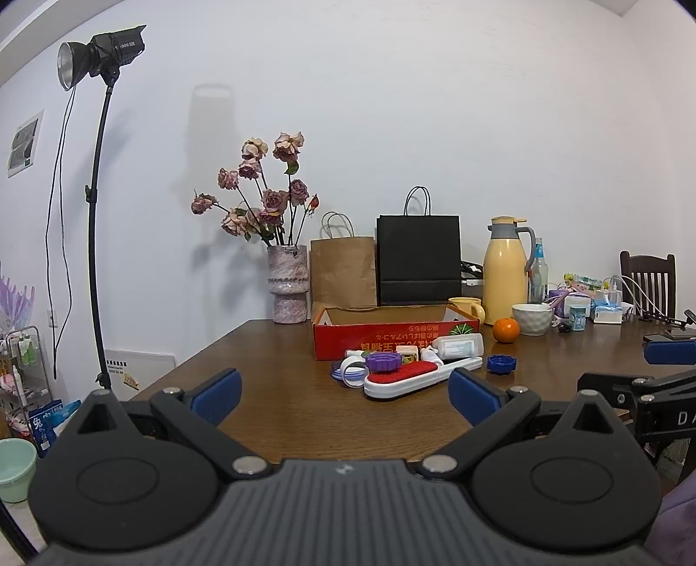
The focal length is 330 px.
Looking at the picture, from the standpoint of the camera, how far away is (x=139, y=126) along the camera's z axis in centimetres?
104.8

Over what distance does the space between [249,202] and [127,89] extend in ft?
3.051

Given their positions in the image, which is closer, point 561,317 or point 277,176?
point 561,317

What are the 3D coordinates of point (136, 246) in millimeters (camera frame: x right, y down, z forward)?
(-841, -177, 1096)

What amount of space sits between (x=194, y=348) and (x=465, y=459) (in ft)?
4.075

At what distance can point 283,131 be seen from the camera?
3.431 ft

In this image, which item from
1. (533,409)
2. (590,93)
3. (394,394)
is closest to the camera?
(533,409)

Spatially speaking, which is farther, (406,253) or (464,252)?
(464,252)

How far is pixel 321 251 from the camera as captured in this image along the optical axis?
1.045m

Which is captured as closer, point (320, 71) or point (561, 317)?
point (561, 317)

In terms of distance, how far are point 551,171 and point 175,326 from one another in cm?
159.1

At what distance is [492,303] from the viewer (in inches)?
34.09

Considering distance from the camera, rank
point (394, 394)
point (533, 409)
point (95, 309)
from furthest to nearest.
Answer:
1. point (95, 309)
2. point (394, 394)
3. point (533, 409)

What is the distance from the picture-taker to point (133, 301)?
1.118 m

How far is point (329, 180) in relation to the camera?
106.0cm

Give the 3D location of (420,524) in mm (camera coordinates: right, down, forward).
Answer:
(12, 38, 42)

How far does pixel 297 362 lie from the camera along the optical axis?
2.007 ft

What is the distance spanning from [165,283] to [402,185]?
945 mm

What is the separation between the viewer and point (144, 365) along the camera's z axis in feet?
3.721

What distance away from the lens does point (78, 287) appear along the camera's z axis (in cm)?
111.7

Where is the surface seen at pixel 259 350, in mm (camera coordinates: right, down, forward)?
(-193, 133, 699)

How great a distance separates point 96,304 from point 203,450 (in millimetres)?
1020

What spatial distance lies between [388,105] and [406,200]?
0.367 meters
